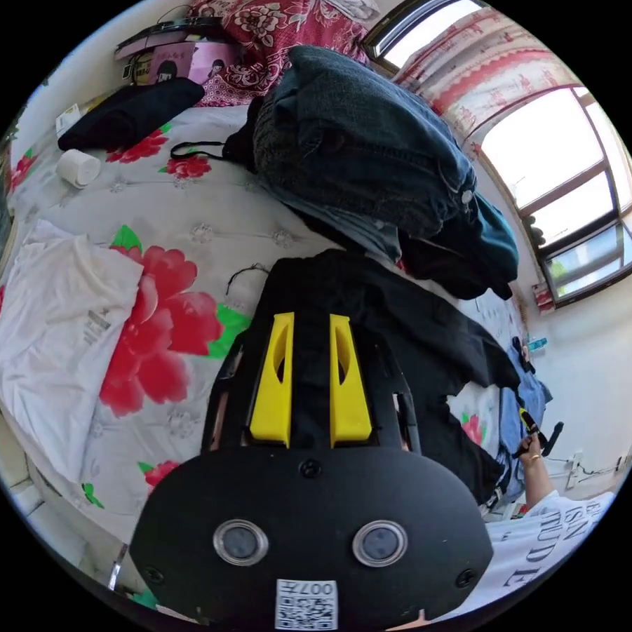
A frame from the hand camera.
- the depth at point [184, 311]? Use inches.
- 6.9 in
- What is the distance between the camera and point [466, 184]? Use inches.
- 6.8 in
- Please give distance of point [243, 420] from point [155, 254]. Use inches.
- 8.5 in
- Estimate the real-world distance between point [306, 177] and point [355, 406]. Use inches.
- 9.1 in
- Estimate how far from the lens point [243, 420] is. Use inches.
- 2.4 in
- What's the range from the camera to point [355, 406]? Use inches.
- 2.7 in
